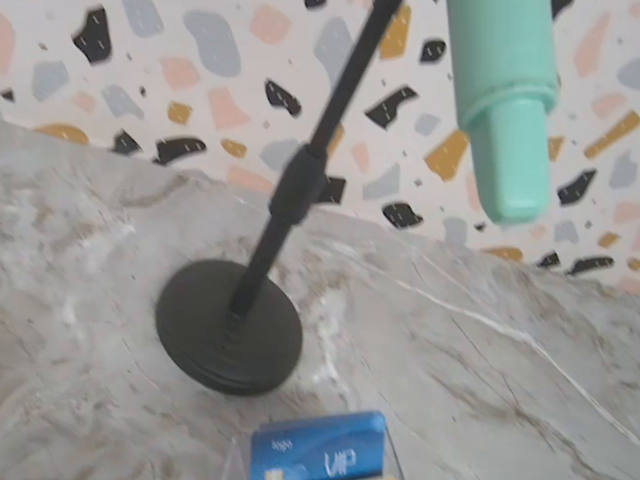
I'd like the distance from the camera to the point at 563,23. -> It's about 547 millimetres away.
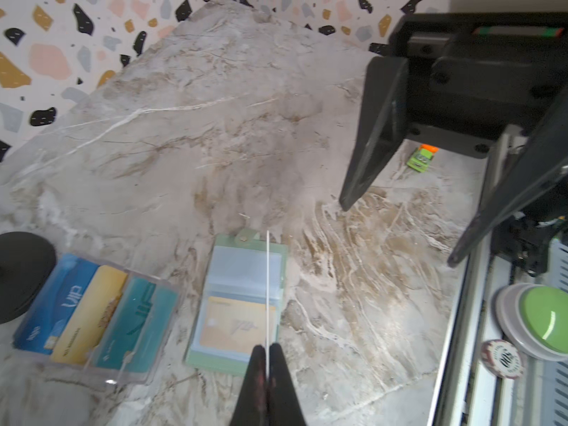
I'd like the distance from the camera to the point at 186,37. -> It's about 552 millimetres away.
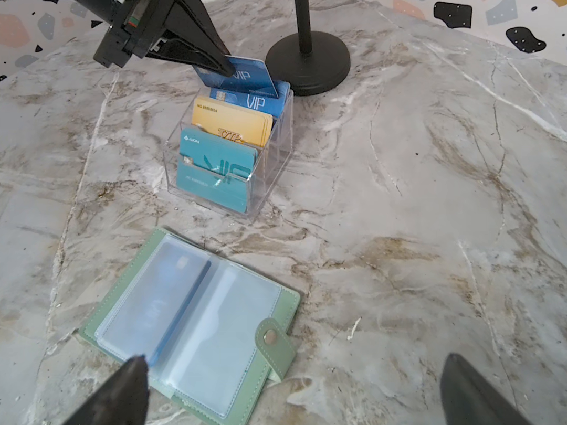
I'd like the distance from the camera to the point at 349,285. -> It's about 302 millimetres away.
